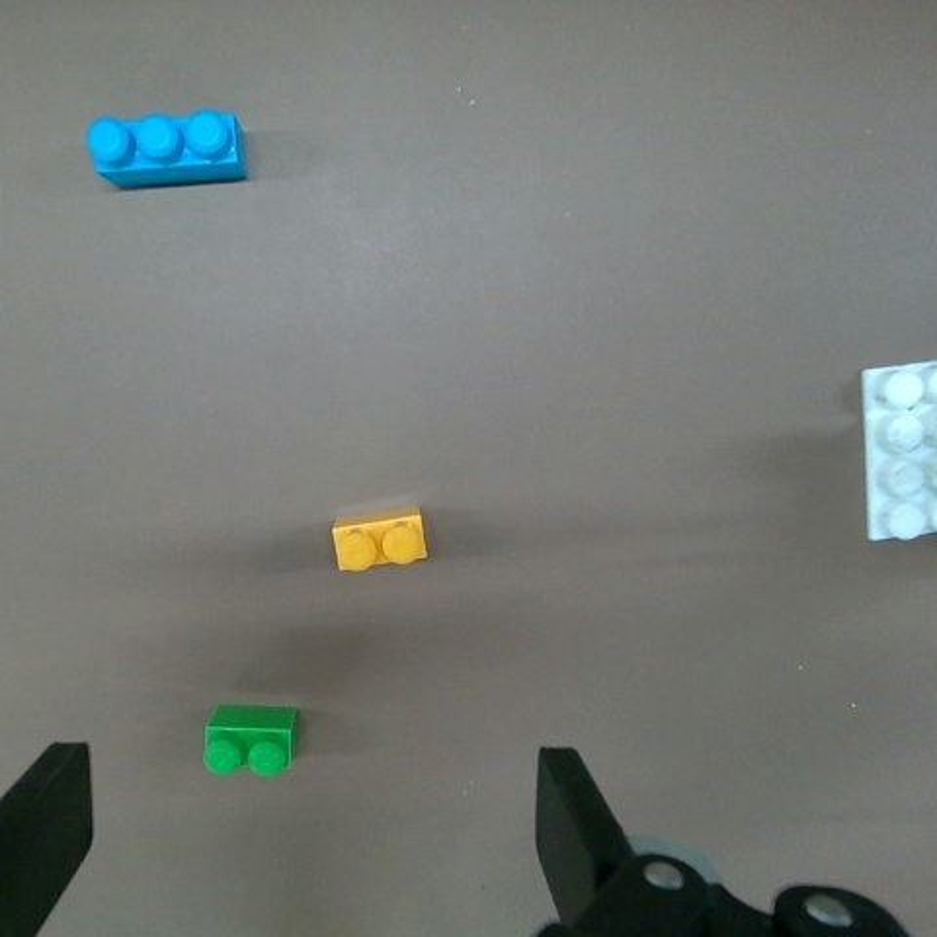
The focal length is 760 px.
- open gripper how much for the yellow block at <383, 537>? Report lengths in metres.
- I'd put it at 0.034m.
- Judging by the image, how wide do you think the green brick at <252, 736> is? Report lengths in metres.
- Maybe 0.065m.
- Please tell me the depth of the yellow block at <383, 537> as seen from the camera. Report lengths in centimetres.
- Estimated at 51.5cm.
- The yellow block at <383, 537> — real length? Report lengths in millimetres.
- 60mm.
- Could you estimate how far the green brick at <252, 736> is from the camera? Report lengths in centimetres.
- 54.8cm, roughly.
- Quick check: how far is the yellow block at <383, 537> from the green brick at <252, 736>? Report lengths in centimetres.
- ~17.8cm
